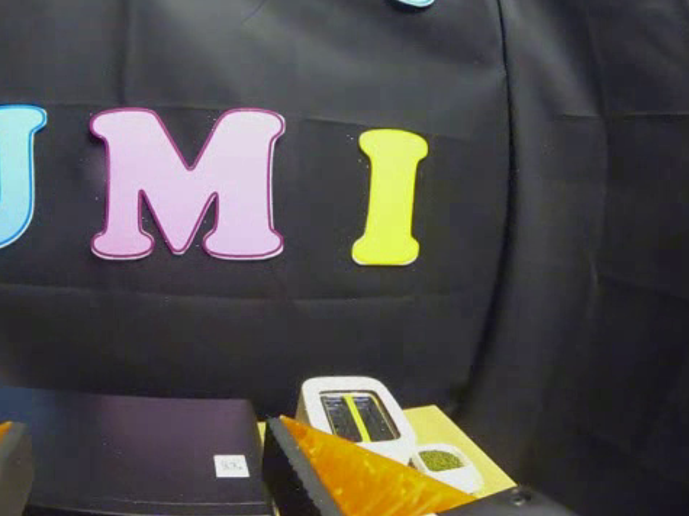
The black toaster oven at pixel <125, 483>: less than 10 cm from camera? No
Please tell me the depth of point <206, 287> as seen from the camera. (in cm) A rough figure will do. 85
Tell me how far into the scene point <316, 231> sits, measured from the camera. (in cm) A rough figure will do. 93
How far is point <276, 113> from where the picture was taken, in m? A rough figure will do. 0.86
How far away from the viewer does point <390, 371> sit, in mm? 1056
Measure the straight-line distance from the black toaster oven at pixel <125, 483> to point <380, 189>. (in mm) 788
